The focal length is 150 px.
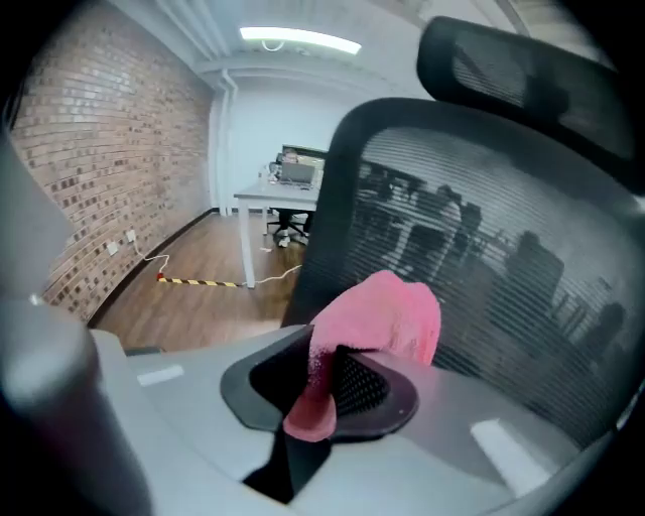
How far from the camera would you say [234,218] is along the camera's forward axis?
2.432 metres

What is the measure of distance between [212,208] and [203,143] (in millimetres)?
1184

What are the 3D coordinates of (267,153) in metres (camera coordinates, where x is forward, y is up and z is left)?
(2.302, 1.780, 0.967)

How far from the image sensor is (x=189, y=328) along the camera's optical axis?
74.3 centimetres

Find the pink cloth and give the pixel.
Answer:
(388, 313)

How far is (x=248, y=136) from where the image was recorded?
206.0cm

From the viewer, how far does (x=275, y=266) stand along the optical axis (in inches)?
58.60

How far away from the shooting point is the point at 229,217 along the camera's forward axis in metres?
2.449

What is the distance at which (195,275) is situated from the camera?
1132mm

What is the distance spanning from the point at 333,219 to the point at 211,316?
3.734 feet

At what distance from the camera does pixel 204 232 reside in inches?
72.22

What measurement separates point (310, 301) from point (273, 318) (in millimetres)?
951

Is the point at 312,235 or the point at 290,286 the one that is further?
the point at 290,286

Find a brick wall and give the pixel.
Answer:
(92, 152)

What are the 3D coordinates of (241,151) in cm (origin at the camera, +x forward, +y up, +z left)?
(215.5, 179.0, 140.7)

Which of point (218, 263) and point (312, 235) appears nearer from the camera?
point (312, 235)

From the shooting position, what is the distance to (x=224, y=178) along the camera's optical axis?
2.257 m

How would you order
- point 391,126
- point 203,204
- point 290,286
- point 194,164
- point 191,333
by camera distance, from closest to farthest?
point 391,126, point 191,333, point 290,286, point 194,164, point 203,204

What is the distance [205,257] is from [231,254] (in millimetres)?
285
